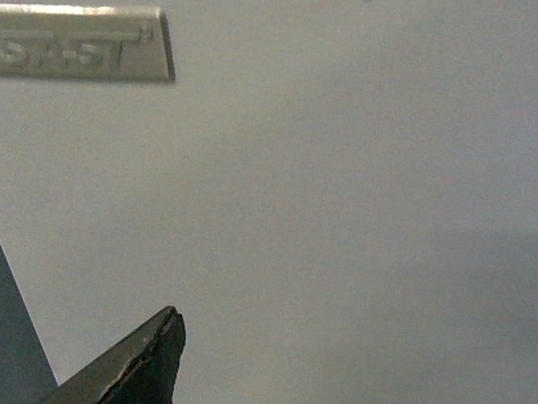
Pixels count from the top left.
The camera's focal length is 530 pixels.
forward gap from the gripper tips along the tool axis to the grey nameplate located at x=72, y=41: 0.117 m
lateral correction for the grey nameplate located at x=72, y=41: left
